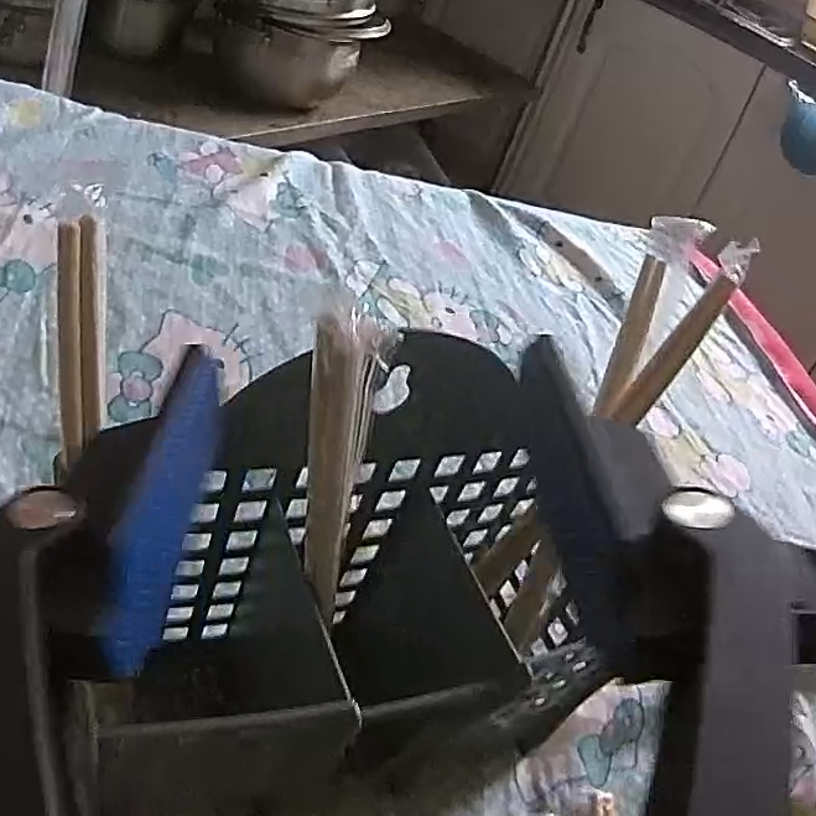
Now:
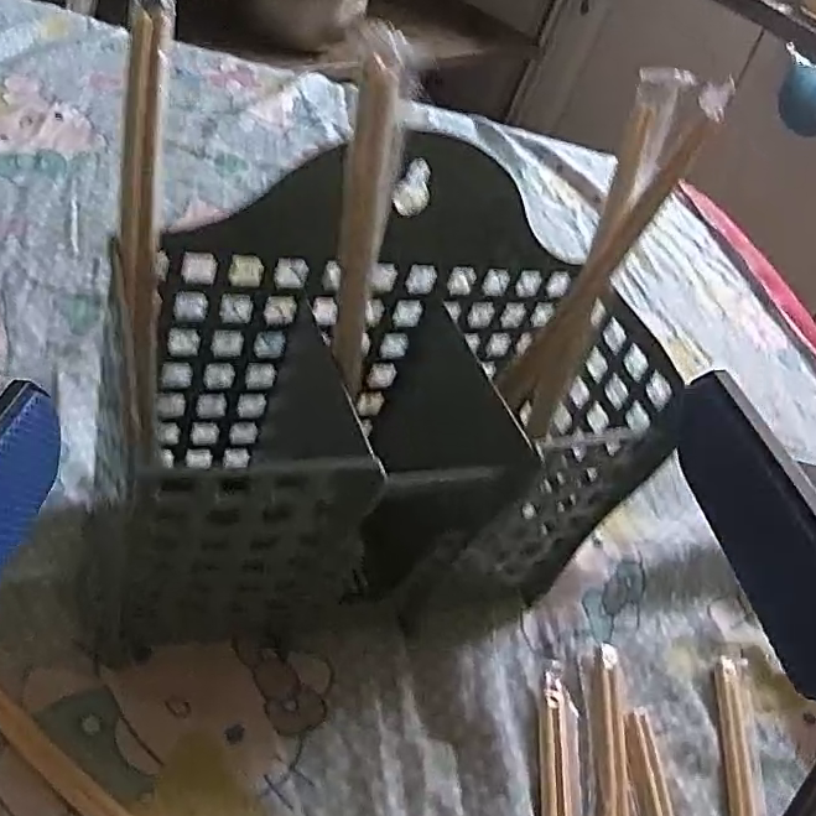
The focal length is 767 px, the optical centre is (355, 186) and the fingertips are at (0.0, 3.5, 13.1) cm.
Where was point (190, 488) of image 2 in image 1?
[153, 738]
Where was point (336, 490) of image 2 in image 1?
[309, 728]
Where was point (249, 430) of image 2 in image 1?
[225, 607]
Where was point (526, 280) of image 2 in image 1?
[520, 455]
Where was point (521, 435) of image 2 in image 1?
[506, 640]
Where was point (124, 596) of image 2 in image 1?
[101, 798]
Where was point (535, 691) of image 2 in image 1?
out of view
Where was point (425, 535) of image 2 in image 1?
[409, 731]
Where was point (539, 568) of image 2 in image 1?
[533, 721]
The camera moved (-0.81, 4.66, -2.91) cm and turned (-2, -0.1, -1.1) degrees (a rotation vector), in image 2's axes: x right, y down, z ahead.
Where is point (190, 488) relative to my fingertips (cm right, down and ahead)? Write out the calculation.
In image 1: (153, 738)
Lens distortion: too large to triangulate
Depth ≈ 16.4 cm
Right of the camera ≈ -3.8 cm
Down from the camera ≈ 7.0 cm
From the fingertips = (right, down, depth) − fingertips = (-3.8, 7.0, 16.4) − (0.0, 3.5, 13.1) = (-3.8, 3.5, 3.3) cm
If I closed now, would that point be between the fingertips? no
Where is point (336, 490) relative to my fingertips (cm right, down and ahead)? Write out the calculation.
In image 1: (309, 728)
Lens distortion: too large to triangulate
Depth ≈ 17.9 cm
Right of the camera ≈ -0.5 cm
Down from the camera ≈ 7.5 cm
From the fingertips = (right, down, depth) − fingertips = (-0.5, 7.5, 17.9) − (0.0, 3.5, 13.1) = (-0.5, 4.0, 4.8) cm
If I closed now, would that point be between the fingertips? no
